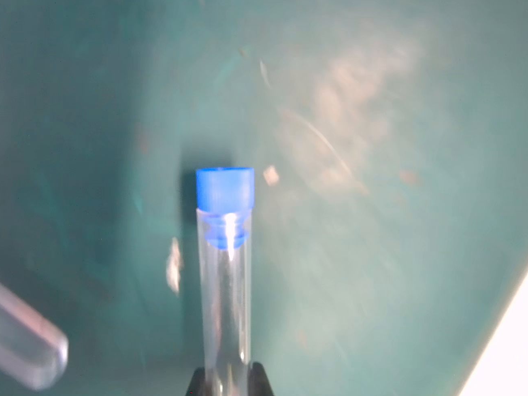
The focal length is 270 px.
<question>Does the blue stopper at (224, 185) measure less than 0.041 m from side to side?</question>
<answer>yes</answer>
<question>What depth does the camera see the blue stopper at (224, 185) at?</question>
<answer>Around 0.081 m.</answer>
